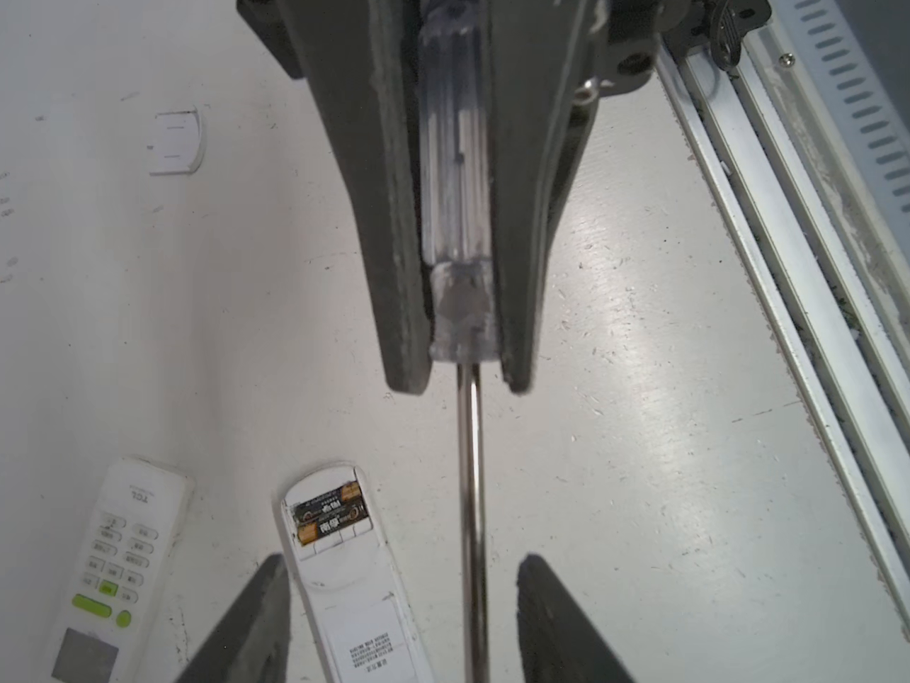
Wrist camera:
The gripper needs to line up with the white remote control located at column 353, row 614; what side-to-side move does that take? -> 0.9 inches left
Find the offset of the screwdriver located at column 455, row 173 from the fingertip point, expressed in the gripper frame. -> 0.5 inches right, 2.7 inches up, 0.8 inches forward
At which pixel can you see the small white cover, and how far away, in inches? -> column 172, row 143, 14.6 inches
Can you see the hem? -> no
